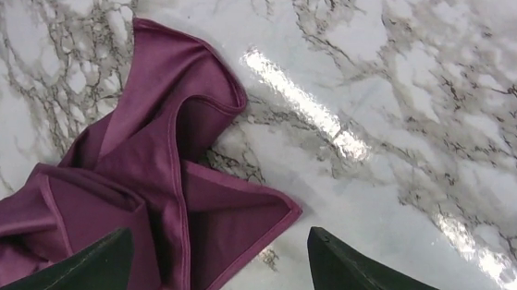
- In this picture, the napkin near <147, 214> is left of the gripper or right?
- left
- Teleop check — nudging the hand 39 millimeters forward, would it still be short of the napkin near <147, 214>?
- yes
